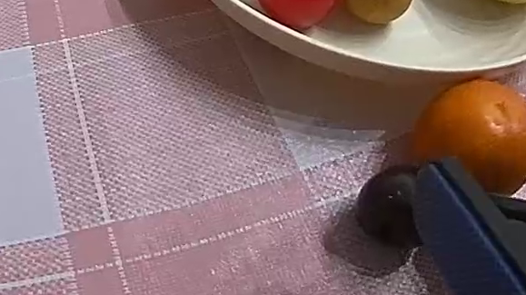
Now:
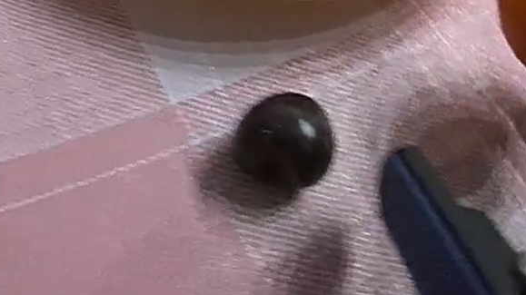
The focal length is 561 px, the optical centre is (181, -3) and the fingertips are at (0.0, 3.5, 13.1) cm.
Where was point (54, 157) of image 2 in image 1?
[196, 213]
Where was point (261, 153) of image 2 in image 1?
[378, 216]
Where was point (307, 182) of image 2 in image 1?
[417, 242]
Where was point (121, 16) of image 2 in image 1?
[254, 92]
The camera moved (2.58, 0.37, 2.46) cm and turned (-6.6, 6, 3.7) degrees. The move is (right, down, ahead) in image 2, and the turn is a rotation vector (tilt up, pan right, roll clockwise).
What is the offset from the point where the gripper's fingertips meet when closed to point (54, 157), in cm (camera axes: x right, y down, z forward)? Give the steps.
Same point in image 1: (196, 213)
Lens distortion: too large to triangulate
Depth: about 14.6 cm
Right of the camera: about -3.5 cm
Down from the camera: about 4.4 cm
From the fingertips = (right, down, depth) - fingertips = (-3.5, 4.4, 14.6) - (0.0, 3.5, 13.1) = (-3.5, 0.9, 1.5) cm
Is that point where the fingertips would close? maybe
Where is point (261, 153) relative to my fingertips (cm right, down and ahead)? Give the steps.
Same point in image 1: (378, 216)
Lens distortion: too large to triangulate
Depth: about 13.3 cm
Right of the camera: about 2.0 cm
Down from the camera: about 3.9 cm
From the fingertips = (right, down, depth) - fingertips = (2.0, 3.9, 13.3) - (0.0, 3.5, 13.1) = (2.0, 0.4, 0.2) cm
Is that point where the fingertips would close? yes
